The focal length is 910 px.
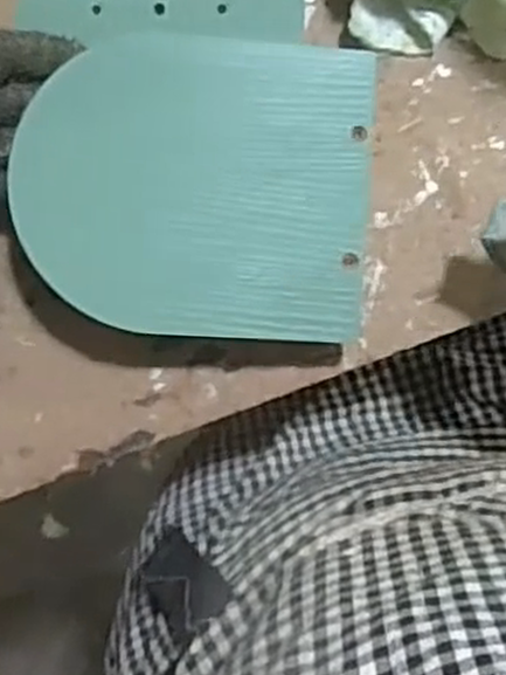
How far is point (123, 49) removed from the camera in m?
0.446

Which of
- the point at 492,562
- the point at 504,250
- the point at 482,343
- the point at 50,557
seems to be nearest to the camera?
the point at 492,562

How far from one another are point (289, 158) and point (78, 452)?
7.80 inches

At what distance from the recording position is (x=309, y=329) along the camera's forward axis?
0.471 meters

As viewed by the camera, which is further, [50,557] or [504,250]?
[50,557]

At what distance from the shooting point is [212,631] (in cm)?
37.0

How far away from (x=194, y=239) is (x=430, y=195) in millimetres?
129

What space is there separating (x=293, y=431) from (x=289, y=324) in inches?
4.98

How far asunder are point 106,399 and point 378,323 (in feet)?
0.506

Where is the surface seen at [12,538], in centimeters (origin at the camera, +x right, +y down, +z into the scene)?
(-36.9, 30.8, 144.3)

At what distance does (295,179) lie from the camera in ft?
1.505

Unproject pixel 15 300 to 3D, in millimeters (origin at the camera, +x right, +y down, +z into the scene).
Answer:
(-129, -21, 505)

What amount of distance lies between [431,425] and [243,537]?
16.2 centimetres

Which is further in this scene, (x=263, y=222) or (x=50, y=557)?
(x=50, y=557)

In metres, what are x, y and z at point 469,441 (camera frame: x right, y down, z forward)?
(0.130, 0.062, 0.539)

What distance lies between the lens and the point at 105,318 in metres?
0.462

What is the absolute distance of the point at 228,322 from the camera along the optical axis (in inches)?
18.49

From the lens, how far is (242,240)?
464mm

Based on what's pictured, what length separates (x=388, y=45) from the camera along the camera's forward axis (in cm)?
47.5

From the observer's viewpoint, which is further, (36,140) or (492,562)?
(36,140)

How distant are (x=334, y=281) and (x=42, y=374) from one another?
17.1cm

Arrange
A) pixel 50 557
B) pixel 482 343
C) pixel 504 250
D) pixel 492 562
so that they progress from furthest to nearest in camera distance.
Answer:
pixel 50 557, pixel 482 343, pixel 504 250, pixel 492 562

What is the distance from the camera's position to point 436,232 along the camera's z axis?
0.484 metres
